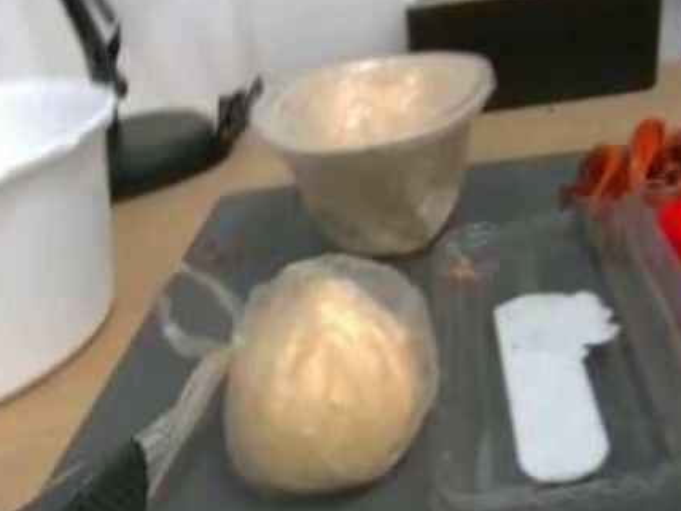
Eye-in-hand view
Is the beige paper bowl seen at (381, 147) out past 600 millimeters from the camera? True or false? Answer: false
Calculate the distance from the point at (622, 382) to the point at (112, 330). Answer: The distance is about 288 millimeters.
closest to cam between the point at (471, 295) and the point at (622, 382)? Answer: It looks like the point at (622, 382) is nearer.
